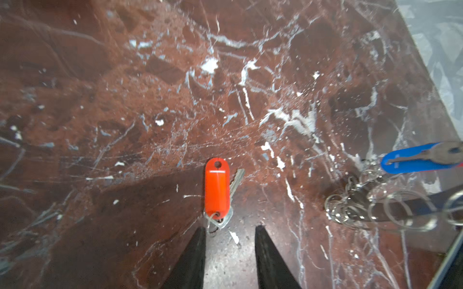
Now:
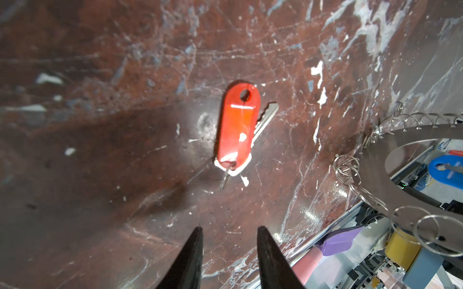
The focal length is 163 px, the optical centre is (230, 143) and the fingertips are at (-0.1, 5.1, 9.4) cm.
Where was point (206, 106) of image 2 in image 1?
[194, 173]
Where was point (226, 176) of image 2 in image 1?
[216, 229]
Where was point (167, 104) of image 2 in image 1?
[171, 173]
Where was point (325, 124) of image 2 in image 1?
[295, 183]
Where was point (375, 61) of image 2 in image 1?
[311, 137]
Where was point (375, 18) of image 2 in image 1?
[294, 117]
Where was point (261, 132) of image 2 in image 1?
[236, 189]
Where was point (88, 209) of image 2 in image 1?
[111, 250]
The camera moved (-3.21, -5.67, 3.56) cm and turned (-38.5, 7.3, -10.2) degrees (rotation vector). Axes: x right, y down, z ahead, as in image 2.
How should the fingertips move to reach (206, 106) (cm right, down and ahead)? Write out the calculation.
In image 1: (194, 173)
Lens distortion: small, but non-square pixels can throw off triangulation
Depth ≈ 8.4 cm
Right of the camera = (x − centre x) × depth ÷ focal length = (206 − 230) × 8.4 ÷ 163 = -1.2 cm
Down from the camera = (y − centre y) × depth ÷ focal length = (106 − 143) × 8.4 ÷ 163 = -1.9 cm
From the fingertips = (right, down, depth) − fingertips = (-1.2, -1.9, 8.4) − (-0.1, 5.1, 9.4) = (-1.1, -7.0, -1.0) cm
Between the fingers? no
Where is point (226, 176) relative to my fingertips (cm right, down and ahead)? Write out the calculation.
In image 1: (216, 229)
Lens distortion: small
With the camera's turn undone = (216, 229) rotated by (38.5, -7.3, 10.2) degrees = (192, 108)
Disparity in y = 108 − 176 = -68 px
Pixels from centre = 108 − 143 = -35 px
Depth = (focal length × move down − pixels from centre × move ahead) ÷ disparity = (163 × (-5.67) − (-35) × 3.56) ÷ (-68) = (-924.21 − (-124.6)) ÷ (-68) = -799.61 ÷ (-68) = 11.8 cm
Right of the camera ≈ -0.3 cm
Down from the camera ≈ 2.2 cm
From the fingertips = (right, down, depth) − fingertips = (-0.3, 2.2, 11.8) − (-0.1, 5.1, 9.4) = (-0.2, -2.9, 2.4) cm
Between the fingers? no
